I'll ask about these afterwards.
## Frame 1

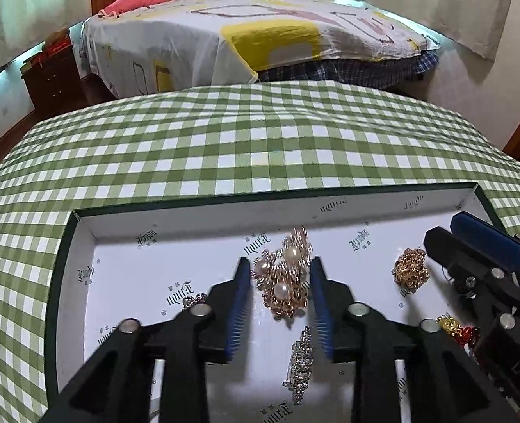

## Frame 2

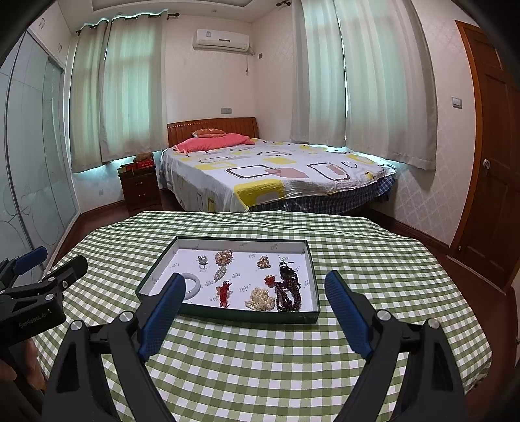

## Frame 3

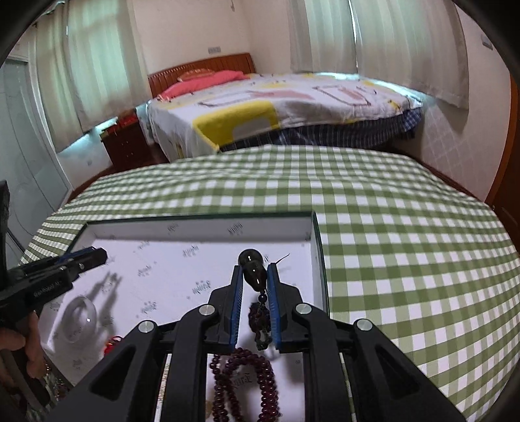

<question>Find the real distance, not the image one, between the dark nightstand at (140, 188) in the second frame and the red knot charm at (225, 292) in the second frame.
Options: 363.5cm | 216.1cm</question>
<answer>216.1cm</answer>
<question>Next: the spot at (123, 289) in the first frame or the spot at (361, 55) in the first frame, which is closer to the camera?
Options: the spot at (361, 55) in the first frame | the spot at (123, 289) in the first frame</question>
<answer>the spot at (123, 289) in the first frame</answer>
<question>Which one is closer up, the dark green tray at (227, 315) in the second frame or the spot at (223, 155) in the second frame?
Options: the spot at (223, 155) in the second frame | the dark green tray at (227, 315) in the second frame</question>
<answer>the dark green tray at (227, 315) in the second frame</answer>
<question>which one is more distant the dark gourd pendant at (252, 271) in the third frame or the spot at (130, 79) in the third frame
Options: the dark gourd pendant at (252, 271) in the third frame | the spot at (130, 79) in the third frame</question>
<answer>the spot at (130, 79) in the third frame</answer>
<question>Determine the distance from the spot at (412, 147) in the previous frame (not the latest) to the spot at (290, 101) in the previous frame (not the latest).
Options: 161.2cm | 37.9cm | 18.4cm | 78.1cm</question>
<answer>161.2cm</answer>
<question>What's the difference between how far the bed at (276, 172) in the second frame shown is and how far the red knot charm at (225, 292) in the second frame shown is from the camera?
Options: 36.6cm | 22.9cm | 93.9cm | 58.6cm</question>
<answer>58.6cm</answer>
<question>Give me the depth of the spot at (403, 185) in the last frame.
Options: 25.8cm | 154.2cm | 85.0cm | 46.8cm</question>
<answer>25.8cm</answer>
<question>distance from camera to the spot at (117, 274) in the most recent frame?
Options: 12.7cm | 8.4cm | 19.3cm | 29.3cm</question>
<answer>19.3cm</answer>
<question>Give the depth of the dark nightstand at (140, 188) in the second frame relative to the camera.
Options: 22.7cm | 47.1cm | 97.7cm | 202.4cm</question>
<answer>202.4cm</answer>
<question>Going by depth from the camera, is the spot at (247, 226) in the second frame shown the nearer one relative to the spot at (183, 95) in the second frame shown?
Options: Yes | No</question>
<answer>Yes</answer>
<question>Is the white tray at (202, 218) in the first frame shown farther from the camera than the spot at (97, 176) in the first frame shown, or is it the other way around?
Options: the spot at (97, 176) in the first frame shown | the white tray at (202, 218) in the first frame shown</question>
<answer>the spot at (97, 176) in the first frame shown</answer>
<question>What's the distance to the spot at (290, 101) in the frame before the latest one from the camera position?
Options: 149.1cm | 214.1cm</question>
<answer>214.1cm</answer>
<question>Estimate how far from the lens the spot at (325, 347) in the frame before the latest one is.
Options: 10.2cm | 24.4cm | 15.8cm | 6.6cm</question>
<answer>24.4cm</answer>
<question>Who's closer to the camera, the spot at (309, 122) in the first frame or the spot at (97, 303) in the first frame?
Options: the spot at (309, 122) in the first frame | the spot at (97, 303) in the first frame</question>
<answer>the spot at (97, 303) in the first frame</answer>
